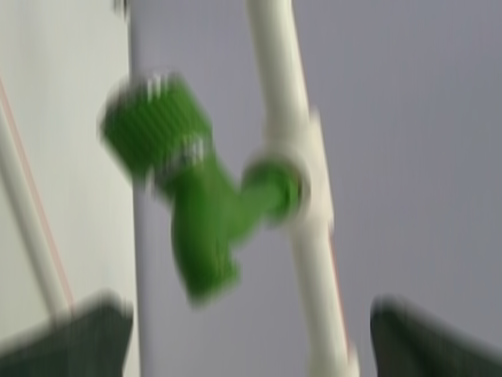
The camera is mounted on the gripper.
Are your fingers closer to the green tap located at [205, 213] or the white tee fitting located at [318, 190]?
green tap

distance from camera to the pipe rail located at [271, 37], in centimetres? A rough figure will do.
25

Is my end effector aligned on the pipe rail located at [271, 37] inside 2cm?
yes

